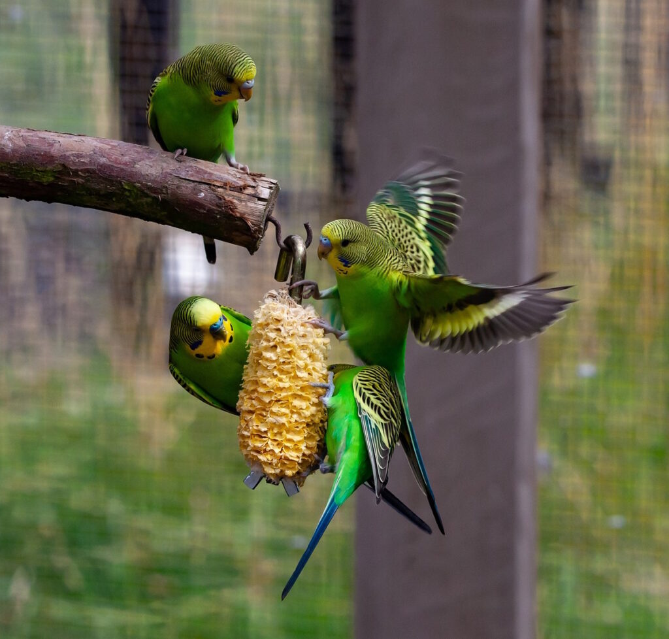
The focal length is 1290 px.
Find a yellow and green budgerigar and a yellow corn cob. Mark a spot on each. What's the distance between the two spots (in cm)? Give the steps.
Yellow and green budgerigar: pixel (418, 285), depth ≈ 69.2 cm
Yellow corn cob: pixel (283, 391), depth ≈ 63.9 cm
Gap in the image plane ≈ 8.9 cm
Depth gap = 69.2 - 63.9 = 5.3 cm
Total distance = √(gap in the image plane² + depth gap²) = √(8.9² + 5.3²) = 10.4 cm
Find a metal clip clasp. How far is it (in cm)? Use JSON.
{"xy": [291, 257], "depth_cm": 64.8}
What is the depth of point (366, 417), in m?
0.652
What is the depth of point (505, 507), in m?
0.886
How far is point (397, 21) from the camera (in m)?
0.860
